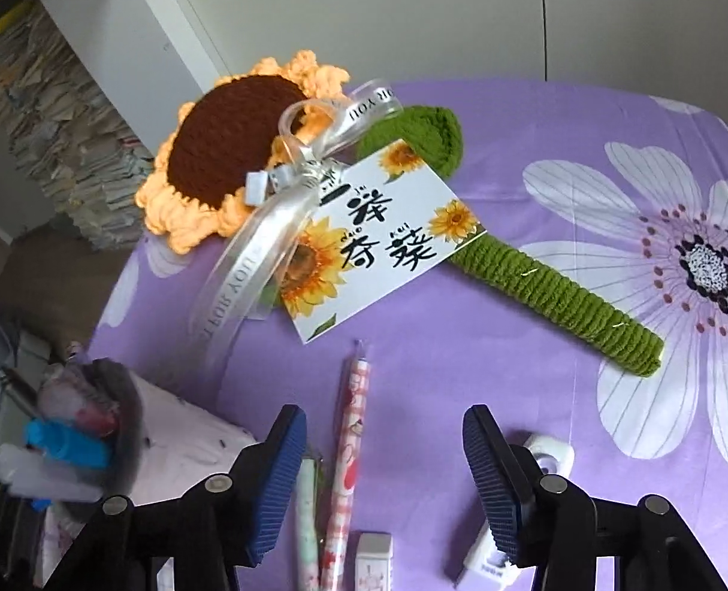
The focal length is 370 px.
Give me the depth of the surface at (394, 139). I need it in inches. It's about 9.2 in away.
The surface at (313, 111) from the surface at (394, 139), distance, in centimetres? My estimate is 6.8 cm.
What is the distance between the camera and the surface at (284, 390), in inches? 7.7 in or so.
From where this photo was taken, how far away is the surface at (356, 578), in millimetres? I'd say 126 mm.
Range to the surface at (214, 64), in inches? About 20.5 in.
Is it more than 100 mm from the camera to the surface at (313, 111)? Yep
